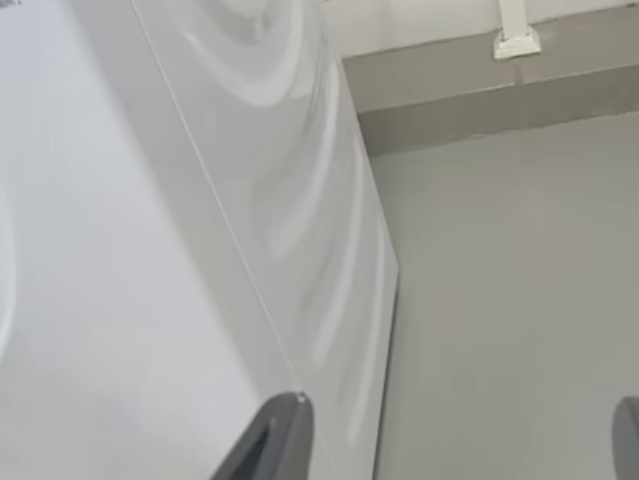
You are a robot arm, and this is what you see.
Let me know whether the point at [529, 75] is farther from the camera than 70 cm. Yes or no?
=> yes
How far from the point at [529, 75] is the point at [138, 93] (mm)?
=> 836
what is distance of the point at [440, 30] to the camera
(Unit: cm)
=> 124.4
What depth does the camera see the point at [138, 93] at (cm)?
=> 37.6
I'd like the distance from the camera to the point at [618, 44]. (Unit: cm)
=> 110.0
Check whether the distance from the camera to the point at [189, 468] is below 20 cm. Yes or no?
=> no
